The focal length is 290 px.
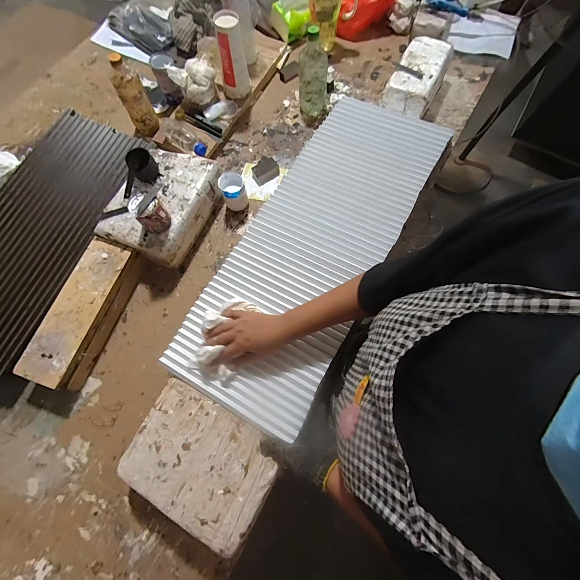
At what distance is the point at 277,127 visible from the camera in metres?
0.832

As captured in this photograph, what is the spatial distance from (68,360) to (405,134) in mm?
877

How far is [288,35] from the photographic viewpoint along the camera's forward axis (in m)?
0.880

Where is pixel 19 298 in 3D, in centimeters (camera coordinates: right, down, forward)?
(-59.3, 1.8, 63.6)

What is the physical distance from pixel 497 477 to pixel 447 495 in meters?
0.043

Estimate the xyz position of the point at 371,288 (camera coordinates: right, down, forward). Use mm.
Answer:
(122, -3, 432)

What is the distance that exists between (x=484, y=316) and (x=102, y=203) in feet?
2.636

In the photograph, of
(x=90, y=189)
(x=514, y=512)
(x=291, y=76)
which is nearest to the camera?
(x=514, y=512)

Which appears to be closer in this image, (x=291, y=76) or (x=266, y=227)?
(x=266, y=227)

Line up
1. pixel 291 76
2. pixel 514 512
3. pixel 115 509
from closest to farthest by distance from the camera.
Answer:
1. pixel 514 512
2. pixel 115 509
3. pixel 291 76

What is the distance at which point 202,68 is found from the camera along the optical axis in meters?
0.750

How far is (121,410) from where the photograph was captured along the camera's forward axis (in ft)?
1.999

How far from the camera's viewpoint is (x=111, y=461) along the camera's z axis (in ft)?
1.897

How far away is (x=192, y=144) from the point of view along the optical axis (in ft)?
2.484

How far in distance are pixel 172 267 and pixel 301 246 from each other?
32.5cm

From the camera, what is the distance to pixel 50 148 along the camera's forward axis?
72.6 cm

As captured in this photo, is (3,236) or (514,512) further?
(3,236)

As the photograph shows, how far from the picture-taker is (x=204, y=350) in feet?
1.661

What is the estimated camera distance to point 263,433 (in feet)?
1.629

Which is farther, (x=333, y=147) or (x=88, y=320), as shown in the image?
(x=333, y=147)

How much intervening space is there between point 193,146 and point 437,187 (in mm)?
1226

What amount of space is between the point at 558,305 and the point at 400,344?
123mm

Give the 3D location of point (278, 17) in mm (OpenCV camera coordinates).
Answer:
(-36, -834, 885)
